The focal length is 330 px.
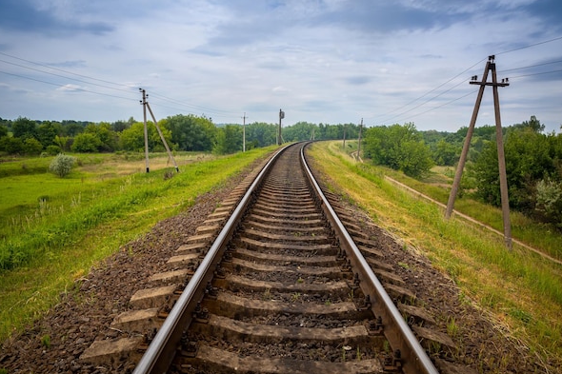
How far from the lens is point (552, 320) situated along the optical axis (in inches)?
151

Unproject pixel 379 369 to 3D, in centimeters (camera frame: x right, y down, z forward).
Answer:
(67, 124, 223)

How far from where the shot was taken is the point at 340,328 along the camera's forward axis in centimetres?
270

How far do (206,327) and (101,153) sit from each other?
8897 cm

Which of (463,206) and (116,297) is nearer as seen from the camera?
(116,297)

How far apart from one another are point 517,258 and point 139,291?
24.6 ft

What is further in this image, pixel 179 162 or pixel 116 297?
pixel 179 162

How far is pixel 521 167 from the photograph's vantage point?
24713 mm

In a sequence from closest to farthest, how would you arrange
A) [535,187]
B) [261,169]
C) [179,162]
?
[261,169] < [535,187] < [179,162]

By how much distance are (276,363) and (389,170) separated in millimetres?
45037

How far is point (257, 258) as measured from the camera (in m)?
4.07

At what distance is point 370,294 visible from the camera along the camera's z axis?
3162mm

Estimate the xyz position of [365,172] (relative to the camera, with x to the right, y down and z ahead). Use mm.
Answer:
(5369, -900, 20945)

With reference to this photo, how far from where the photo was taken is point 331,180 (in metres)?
12.6

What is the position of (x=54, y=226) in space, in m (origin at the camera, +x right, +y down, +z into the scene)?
(-5.40, 0.94, 8.03)

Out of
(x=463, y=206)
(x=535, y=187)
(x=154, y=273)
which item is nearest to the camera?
(x=154, y=273)

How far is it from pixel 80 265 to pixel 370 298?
13.9 ft

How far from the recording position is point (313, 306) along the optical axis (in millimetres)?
3034

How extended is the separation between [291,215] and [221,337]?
370 cm

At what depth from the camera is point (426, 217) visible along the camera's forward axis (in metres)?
9.54

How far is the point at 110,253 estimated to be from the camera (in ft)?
16.8

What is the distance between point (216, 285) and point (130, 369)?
1.18 metres

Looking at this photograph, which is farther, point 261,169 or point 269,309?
point 261,169
